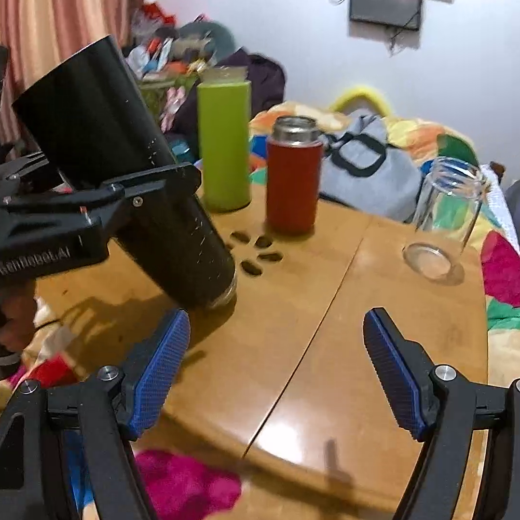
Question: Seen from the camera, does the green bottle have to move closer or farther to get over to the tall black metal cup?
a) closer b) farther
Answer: a)

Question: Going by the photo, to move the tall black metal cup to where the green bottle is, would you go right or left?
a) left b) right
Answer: b)

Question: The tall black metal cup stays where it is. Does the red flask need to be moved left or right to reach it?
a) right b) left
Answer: b)

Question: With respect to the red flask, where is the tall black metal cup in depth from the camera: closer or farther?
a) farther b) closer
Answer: b)

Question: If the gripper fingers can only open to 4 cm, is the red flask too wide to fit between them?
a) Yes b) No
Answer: a)

